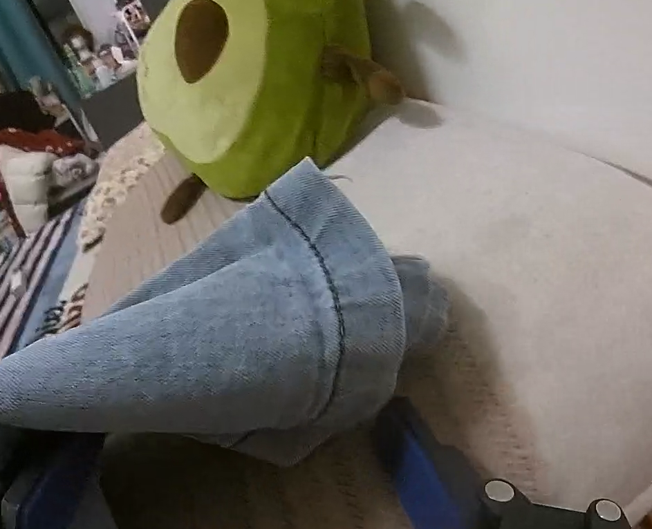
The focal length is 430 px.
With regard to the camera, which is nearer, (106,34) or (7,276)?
(7,276)

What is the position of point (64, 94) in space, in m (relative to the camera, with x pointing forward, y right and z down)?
(2.243, -1.642, -1.166)

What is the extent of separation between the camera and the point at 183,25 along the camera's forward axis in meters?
0.353

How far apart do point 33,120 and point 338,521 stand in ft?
7.389

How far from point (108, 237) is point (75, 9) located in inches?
108.41

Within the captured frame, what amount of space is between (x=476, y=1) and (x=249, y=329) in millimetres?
283

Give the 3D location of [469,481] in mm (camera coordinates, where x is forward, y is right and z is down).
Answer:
(77, 32, 43)

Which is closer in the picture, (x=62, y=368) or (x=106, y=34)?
(x=62, y=368)

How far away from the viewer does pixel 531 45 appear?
0.225 meters

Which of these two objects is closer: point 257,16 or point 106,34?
point 257,16

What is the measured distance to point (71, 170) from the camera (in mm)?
1669

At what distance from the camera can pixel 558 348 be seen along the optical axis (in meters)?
0.120

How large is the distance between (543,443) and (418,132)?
9.24 inches

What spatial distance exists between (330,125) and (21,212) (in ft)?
6.289

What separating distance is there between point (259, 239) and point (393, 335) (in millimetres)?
41

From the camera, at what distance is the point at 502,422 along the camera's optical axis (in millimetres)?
112

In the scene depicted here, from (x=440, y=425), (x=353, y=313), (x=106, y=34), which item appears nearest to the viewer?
(x=353, y=313)

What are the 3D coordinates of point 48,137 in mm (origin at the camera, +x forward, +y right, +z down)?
(1682, -1309, -654)

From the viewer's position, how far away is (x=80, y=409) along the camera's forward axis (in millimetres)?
67

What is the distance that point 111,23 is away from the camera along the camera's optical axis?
7.471 feet

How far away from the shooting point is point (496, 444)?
109mm

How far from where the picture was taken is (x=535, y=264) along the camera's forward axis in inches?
5.85

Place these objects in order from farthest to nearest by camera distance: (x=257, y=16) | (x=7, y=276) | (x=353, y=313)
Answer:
(x=7, y=276), (x=257, y=16), (x=353, y=313)
